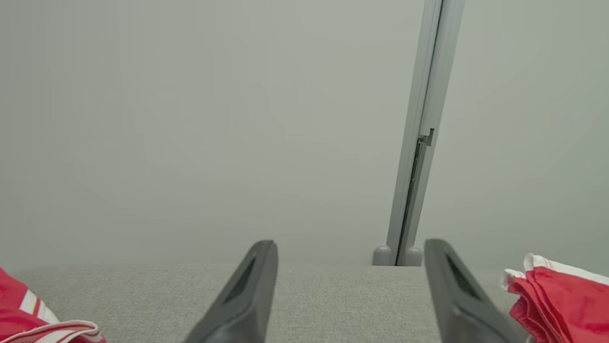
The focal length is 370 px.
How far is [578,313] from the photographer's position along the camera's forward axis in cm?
27.5

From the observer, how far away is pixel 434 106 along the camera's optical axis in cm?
70.7

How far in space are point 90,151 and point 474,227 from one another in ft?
2.513

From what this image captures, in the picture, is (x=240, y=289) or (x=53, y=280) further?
(x=53, y=280)

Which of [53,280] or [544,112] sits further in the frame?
[544,112]

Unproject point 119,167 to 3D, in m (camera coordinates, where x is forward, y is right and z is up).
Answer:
(0.722, -0.329, 0.005)

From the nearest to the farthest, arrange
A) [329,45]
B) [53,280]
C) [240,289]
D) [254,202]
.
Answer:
[240,289], [53,280], [329,45], [254,202]

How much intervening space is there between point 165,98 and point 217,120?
9.2 cm

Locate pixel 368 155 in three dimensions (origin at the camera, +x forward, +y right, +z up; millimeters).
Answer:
(731, 125, 30)

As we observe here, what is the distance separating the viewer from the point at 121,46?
665 mm

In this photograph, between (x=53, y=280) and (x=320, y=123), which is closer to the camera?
(x=53, y=280)

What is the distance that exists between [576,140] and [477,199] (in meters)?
0.246

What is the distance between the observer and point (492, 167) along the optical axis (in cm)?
74.0

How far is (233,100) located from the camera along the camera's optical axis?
2.284ft

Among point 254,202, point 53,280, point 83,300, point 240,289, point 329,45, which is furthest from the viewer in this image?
point 254,202

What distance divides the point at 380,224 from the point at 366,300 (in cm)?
41.2

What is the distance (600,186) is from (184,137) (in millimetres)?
881

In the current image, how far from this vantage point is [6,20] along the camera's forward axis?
647 mm

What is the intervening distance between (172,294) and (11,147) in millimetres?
519

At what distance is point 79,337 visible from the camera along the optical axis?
25.5 cm

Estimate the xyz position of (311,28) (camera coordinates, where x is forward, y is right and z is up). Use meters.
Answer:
(0.667, 0.014, 0.245)

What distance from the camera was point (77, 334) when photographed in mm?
244

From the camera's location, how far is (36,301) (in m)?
0.322
